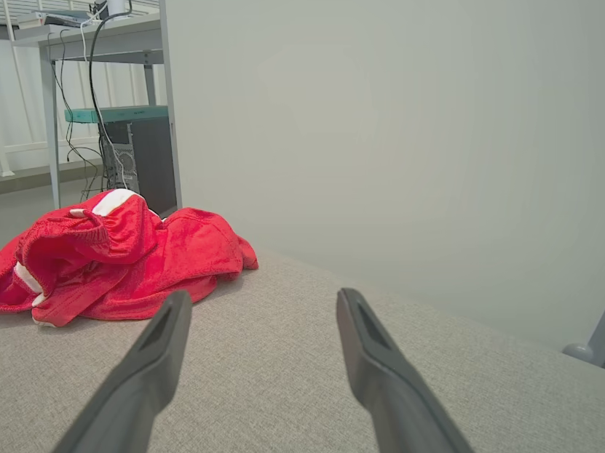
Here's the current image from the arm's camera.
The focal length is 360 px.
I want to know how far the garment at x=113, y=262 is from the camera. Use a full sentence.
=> In camera coordinates, the garment at x=113, y=262 has a depth of 12.7 inches.
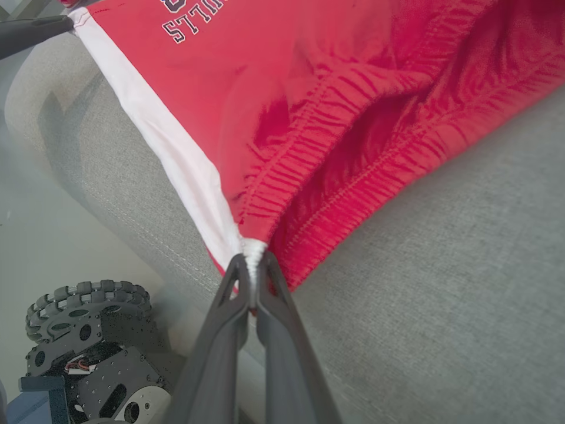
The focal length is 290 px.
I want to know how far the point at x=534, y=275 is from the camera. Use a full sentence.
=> In camera coordinates, the point at x=534, y=275 has a depth of 4.4 inches.
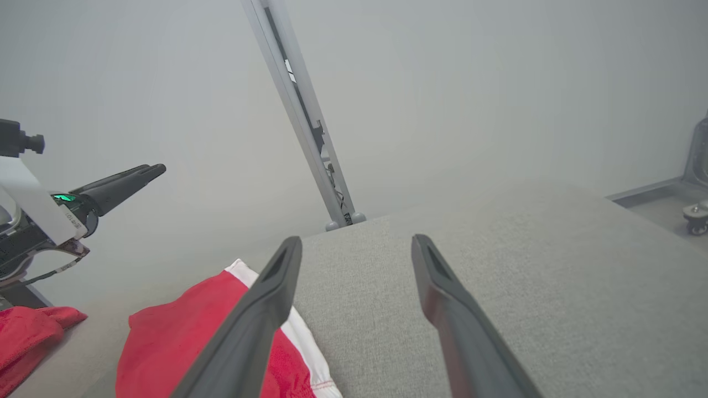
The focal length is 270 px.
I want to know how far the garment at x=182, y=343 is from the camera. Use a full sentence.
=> In camera coordinates, the garment at x=182, y=343 has a depth of 10.3 inches.
